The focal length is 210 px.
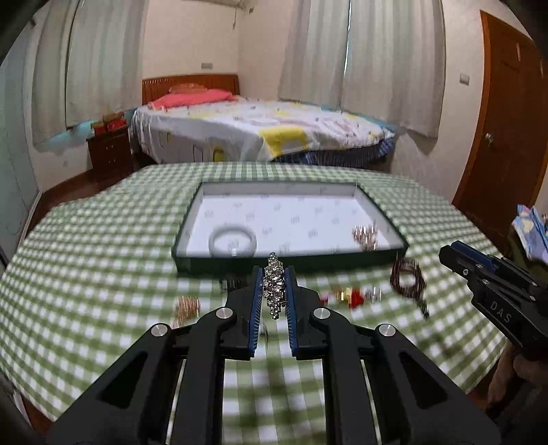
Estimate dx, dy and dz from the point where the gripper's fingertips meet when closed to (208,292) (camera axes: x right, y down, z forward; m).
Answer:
(-0.077, 0.049, 0.100)

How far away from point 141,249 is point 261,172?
0.38 m

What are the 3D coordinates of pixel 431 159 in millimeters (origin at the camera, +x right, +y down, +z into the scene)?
(1317, -516, 1358)

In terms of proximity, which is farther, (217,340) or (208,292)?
(208,292)

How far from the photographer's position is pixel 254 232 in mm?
328

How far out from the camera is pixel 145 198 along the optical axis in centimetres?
39.6

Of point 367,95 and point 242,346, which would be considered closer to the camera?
point 242,346

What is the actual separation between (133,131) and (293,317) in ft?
8.28

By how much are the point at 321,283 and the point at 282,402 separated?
15.4 centimetres

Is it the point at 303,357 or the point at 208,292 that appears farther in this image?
the point at 208,292

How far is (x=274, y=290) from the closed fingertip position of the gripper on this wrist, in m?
0.01

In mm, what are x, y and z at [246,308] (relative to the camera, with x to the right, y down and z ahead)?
(-12, 35, 81)

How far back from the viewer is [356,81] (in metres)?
1.47

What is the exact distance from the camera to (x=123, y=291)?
208mm

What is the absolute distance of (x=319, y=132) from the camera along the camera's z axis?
81.8 centimetres

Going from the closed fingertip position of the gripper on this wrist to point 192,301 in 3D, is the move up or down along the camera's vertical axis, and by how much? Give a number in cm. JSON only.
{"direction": "down", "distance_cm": 5.6}

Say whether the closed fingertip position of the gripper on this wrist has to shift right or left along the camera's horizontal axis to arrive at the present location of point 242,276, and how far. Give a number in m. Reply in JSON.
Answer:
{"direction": "left", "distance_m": 0.040}

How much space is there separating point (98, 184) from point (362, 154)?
231.1cm

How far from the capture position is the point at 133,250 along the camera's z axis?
0.888 feet

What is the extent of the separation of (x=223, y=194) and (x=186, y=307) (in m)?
0.26

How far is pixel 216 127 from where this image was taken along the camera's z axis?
758 mm

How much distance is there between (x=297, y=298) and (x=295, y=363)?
0.433 ft

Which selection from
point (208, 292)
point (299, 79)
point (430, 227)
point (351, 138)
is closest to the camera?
point (208, 292)

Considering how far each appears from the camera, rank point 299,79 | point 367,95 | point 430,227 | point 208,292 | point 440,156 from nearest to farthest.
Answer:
1. point 208,292
2. point 430,227
3. point 440,156
4. point 367,95
5. point 299,79

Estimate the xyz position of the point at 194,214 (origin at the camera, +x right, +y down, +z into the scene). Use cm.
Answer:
(-13.5, -1.1, 33.8)

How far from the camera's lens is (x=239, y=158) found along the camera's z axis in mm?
711

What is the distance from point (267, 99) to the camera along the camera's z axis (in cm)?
233.9
